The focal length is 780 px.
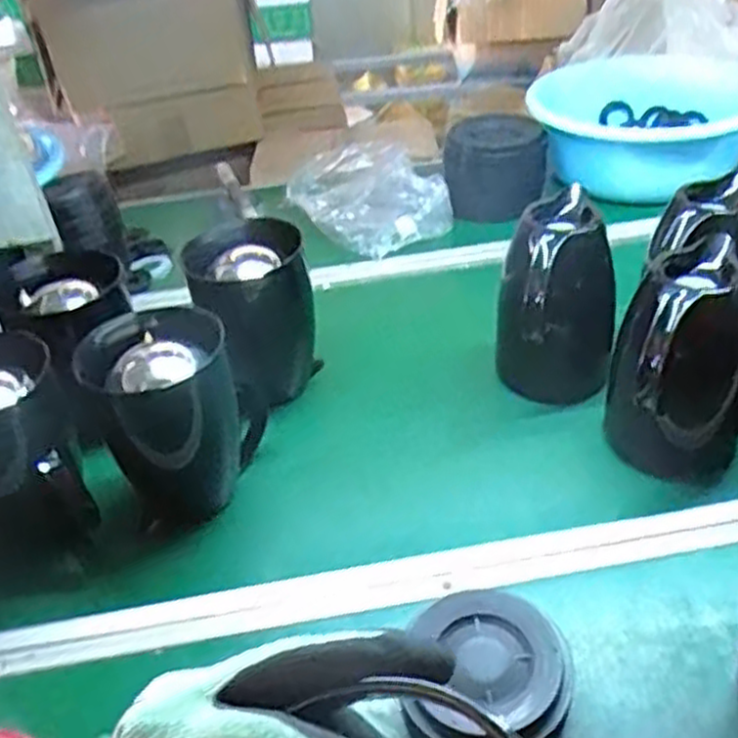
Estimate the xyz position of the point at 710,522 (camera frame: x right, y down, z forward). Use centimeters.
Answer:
(30.7, 13.8, 69.6)

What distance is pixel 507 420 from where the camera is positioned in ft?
2.84

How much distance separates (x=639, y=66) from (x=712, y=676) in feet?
3.68

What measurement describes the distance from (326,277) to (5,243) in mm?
422

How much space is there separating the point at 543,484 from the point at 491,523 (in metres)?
0.07

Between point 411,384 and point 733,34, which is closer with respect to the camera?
point 411,384

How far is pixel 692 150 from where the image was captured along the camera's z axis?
1201mm

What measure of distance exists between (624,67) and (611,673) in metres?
1.12

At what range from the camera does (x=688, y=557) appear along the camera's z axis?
676mm

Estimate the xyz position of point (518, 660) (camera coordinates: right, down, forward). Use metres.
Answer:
(0.105, 0.205, 0.548)

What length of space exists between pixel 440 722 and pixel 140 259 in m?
0.85

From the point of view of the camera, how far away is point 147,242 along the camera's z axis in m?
1.23

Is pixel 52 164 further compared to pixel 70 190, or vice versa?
pixel 52 164

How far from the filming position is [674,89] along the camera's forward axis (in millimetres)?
1397

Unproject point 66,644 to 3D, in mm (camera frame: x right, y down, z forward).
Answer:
(-257, 234, 670)

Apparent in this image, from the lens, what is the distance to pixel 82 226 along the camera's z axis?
3.634 feet

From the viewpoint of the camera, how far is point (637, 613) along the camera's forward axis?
25.04 inches

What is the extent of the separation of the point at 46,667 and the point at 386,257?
0.71m

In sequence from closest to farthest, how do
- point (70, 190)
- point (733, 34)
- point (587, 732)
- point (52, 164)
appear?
1. point (587, 732)
2. point (70, 190)
3. point (52, 164)
4. point (733, 34)

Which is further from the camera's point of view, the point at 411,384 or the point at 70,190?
the point at 70,190

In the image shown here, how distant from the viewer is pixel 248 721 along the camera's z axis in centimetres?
24.4

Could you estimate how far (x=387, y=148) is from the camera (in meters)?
1.29

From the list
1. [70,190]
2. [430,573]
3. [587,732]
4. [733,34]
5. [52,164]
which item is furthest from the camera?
[733,34]
